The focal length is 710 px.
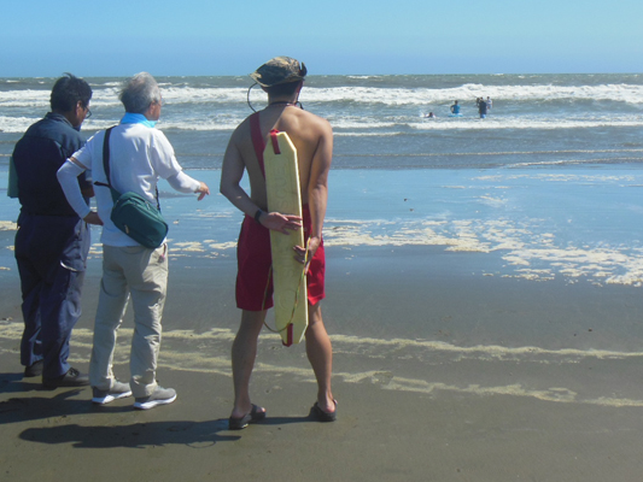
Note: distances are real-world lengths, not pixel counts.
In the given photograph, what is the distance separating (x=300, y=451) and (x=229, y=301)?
2472 mm

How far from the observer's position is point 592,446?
10.1 feet

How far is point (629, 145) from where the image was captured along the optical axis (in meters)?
18.8

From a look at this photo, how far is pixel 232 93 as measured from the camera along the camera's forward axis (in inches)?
1730

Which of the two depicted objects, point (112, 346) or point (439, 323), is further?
point (439, 323)

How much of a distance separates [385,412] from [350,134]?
20.3m

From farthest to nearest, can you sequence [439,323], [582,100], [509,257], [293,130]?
[582,100] → [509,257] → [439,323] → [293,130]

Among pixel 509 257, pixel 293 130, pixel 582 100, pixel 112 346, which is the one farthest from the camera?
pixel 582 100

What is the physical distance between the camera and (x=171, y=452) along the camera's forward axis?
125 inches

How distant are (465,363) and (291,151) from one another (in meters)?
1.84

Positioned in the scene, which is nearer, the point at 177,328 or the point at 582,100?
the point at 177,328

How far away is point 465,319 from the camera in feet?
16.2

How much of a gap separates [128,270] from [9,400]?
105 cm

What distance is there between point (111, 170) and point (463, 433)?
2.07 meters

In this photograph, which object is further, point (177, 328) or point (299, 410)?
point (177, 328)

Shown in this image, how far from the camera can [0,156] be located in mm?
18350

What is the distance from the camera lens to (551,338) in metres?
4.53

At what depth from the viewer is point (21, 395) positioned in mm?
3895

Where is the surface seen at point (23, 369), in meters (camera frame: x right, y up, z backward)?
(-1.75, -0.76, -4.29)

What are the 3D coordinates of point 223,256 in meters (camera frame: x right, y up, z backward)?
(-0.95, -0.15, -6.98)

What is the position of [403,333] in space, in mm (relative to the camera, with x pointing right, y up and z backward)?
(550, -618, -4720)

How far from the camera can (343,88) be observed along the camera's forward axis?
47.0 m

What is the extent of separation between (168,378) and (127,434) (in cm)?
69
